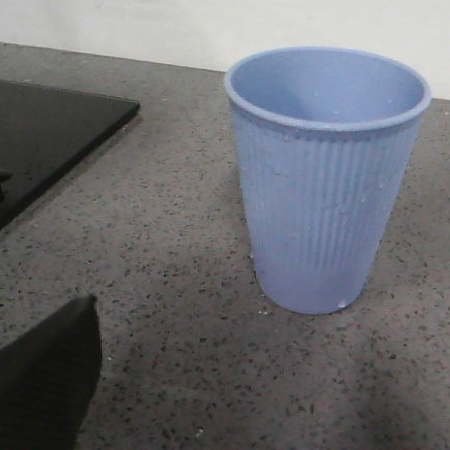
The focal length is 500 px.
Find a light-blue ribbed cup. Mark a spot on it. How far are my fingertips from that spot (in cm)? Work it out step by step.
Where the fingertips would meet: at (288, 328), depth ≈ 11.7 cm
Light-blue ribbed cup: at (347, 146), depth ≈ 17.0 cm
Forward = object depth - fingertip depth = 17.0 - 11.7 = 5.3 cm
Right of the fingertips ≈ 2.0 cm
Down from the fingertips ≈ -4.7 cm
Total distance = √(forward² + right² + down²) = √(5.3² + 2.0² + (-4.7)²) = 7.4 cm
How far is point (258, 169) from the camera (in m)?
0.19
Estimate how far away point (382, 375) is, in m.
0.21
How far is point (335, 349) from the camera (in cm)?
22.3
